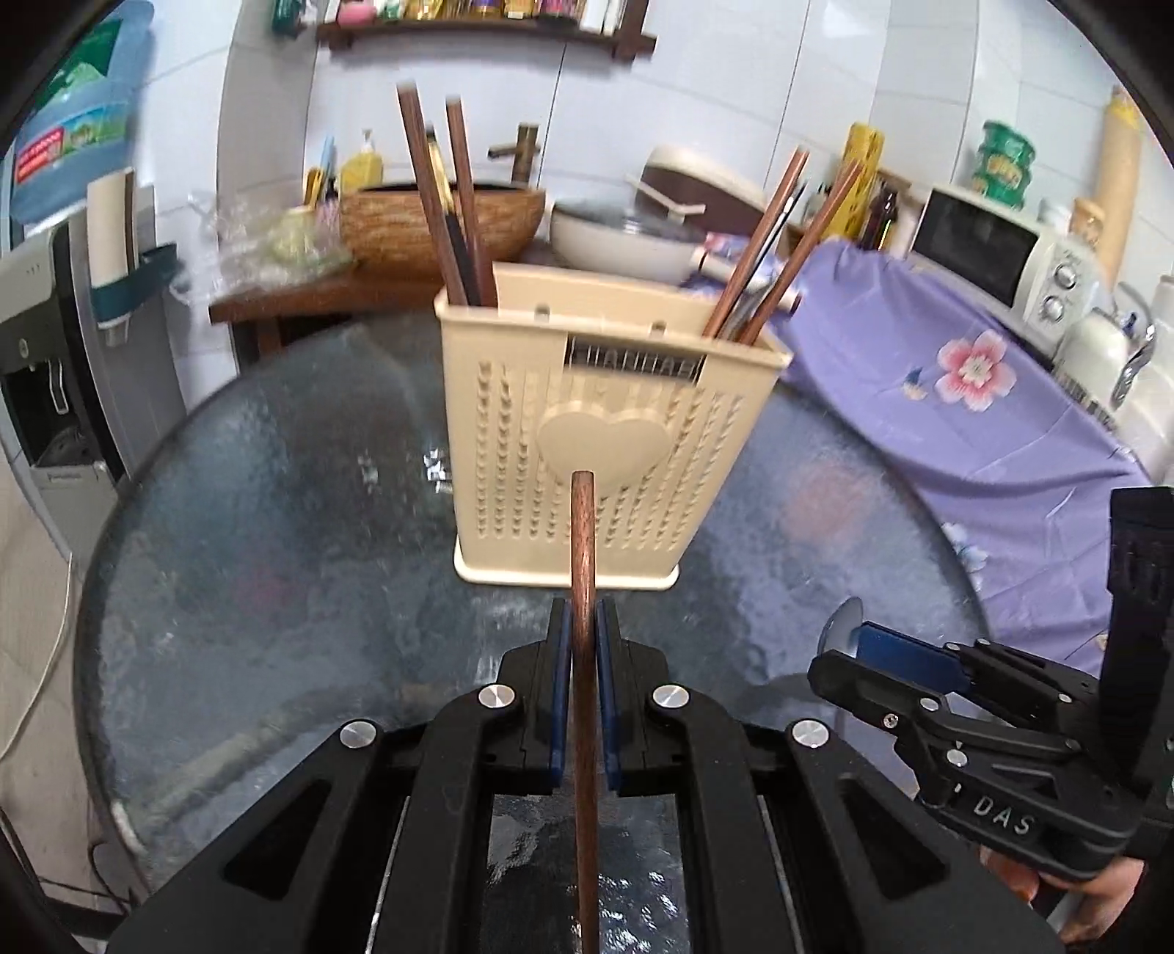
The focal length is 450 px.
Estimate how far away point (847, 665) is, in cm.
12.8
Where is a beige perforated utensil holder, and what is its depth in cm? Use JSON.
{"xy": [587, 440], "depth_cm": 18.5}
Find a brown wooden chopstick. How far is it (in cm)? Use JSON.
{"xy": [583, 559], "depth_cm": 12.7}
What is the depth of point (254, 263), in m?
0.537
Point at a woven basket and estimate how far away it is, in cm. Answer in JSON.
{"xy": [389, 235], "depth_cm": 57.4}
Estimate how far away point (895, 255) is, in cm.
76.0
